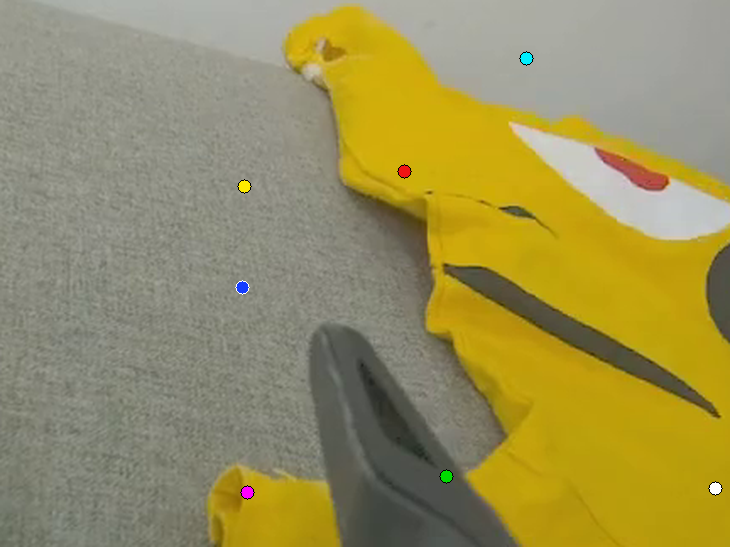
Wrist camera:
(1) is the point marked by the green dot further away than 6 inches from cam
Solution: nope
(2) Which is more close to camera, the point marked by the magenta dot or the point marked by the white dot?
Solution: the point marked by the magenta dot
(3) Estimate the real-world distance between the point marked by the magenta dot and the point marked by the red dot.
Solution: 5.2 inches
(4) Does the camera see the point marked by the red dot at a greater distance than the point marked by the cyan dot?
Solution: nope
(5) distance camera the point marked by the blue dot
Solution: 7.7 inches
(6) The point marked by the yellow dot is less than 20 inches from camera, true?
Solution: yep
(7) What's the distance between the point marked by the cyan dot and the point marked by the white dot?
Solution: 14.7 inches
